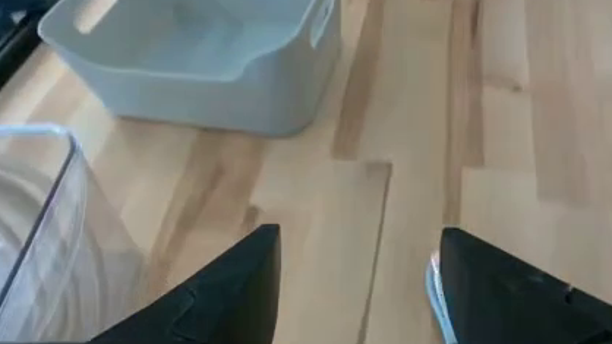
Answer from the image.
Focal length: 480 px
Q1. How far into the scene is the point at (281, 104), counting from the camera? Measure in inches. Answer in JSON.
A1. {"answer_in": 12.4}

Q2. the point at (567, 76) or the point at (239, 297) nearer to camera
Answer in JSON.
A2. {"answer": "point at (239, 297)"}

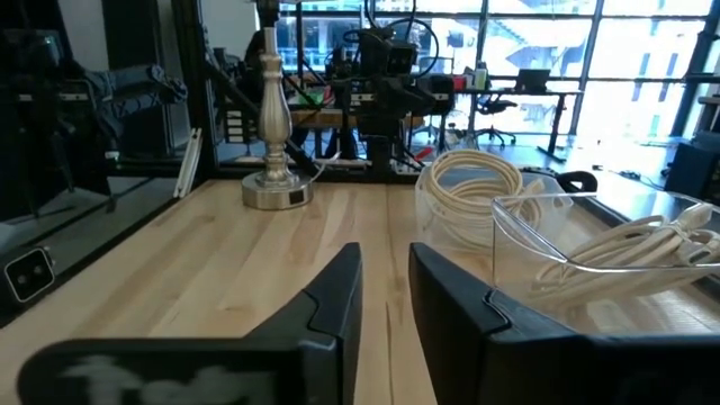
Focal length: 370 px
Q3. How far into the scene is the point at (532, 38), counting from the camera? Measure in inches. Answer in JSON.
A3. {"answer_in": 167.9}

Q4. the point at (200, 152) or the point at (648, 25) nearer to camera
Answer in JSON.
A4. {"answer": "point at (200, 152)"}

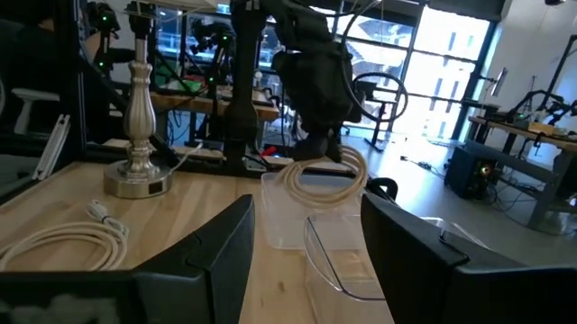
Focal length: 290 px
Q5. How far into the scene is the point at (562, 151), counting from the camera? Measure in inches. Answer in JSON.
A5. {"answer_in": 106.9}

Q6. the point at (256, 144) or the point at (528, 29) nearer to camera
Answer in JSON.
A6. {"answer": "point at (256, 144)"}

